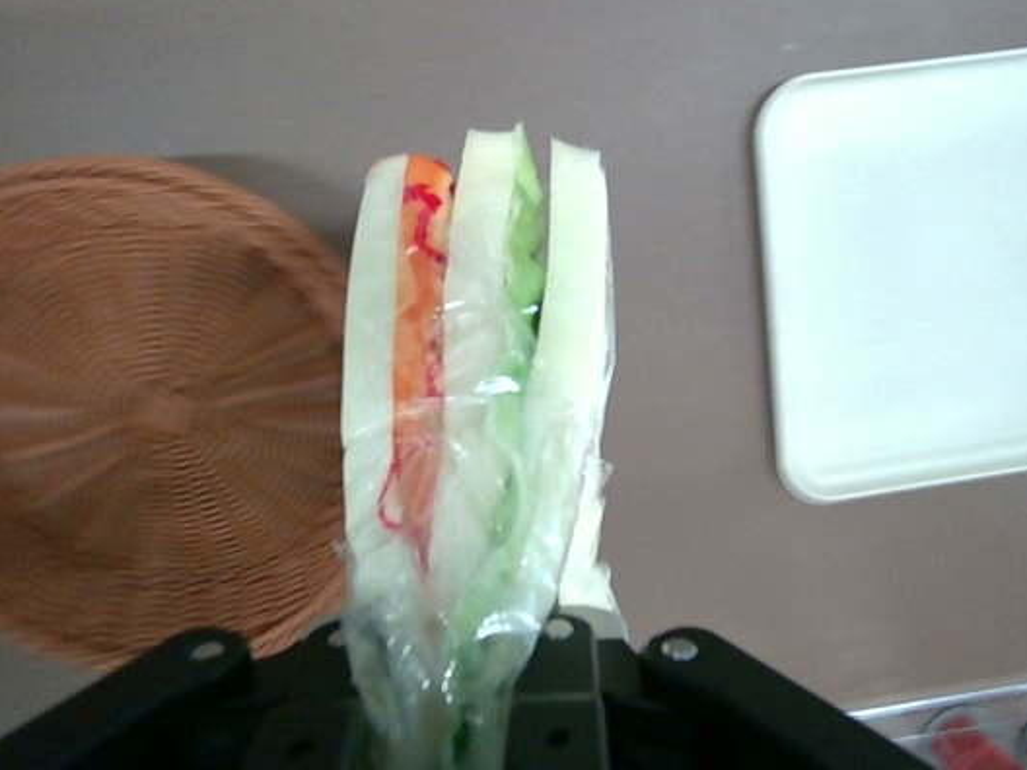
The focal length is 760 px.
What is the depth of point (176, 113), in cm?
41.1
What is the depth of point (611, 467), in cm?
47.6
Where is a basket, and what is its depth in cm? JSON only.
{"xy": [142, 420], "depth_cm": 43.6}
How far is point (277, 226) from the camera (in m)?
0.37
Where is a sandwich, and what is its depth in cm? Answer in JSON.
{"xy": [477, 420], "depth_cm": 12.1}
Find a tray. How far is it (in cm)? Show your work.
Position in the image: (977, 244)
Opposite edges: (970, 56), (1021, 471)
Size in the image = sqrt((1021 - 970)^2 + (471 - 56)^2) = 418 px
Actual size ≈ 26.9 cm
Distance = focal length * actual size / size in the image = 760 * 26.9 / 418 = 48.9 cm
